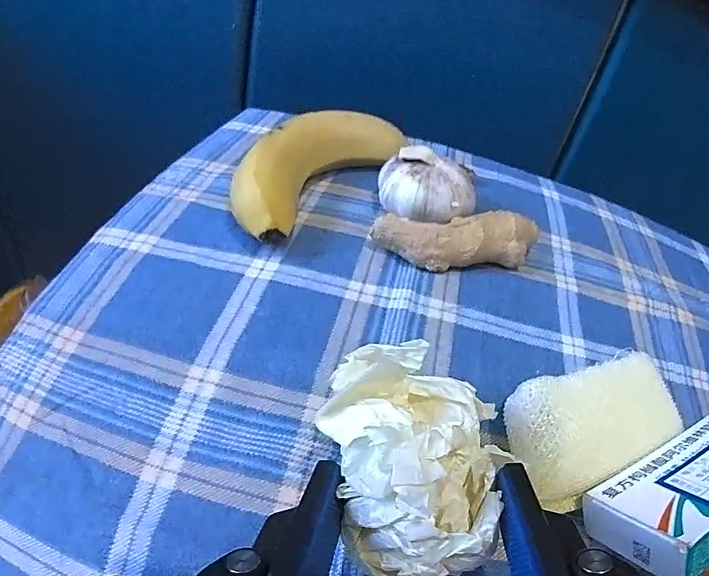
- depth diff the banana seen at (302, 160) - the crumpled paper ball seen at (417, 464) (millimetres): 151
- more distant of the surface at (465, 492) / the yellow sponge seen at (591, 420): yellow sponge seen at (591, 420)
- greater camera distance (the white-and-teal carton seen at (703, 494), the surface at (538, 172)): surface at (538, 172)
- the checked blue tablecloth seen at (153, 383) distance from lens (millimetres): 161
